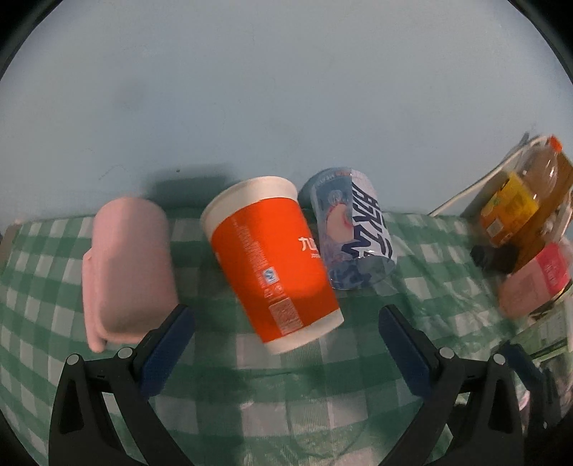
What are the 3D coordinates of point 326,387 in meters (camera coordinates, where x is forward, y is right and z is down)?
(0.152, 0.034, 0.122)

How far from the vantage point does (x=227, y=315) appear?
0.177m

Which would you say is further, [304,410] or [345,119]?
[345,119]

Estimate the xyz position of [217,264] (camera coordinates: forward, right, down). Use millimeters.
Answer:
(203, -65, 22)

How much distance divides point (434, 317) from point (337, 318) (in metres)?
0.160

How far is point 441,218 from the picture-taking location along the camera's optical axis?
1.012ft

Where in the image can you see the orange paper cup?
[275,261]

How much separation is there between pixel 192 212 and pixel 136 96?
143mm

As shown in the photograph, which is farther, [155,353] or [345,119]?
[345,119]

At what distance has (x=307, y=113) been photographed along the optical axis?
0.170m

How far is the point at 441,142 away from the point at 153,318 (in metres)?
0.335

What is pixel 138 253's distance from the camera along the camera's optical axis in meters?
0.124

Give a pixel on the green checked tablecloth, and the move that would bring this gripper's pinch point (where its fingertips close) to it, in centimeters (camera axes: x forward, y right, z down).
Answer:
[286,405], offset (0.9, 0.1, 9.5)

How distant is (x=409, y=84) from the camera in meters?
0.142

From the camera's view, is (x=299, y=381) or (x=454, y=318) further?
(x=454, y=318)

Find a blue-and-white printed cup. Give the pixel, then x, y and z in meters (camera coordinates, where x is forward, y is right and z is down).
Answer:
(353, 236), at (0.166, 0.053, -0.004)

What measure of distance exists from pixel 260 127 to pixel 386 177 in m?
0.164

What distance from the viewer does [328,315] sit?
13.0 cm

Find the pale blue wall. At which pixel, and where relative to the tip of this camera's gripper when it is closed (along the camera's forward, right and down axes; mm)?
(286, 89), offset (19, 1, -159)

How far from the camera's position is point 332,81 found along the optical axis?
0.145 metres

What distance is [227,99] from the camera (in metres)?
0.149
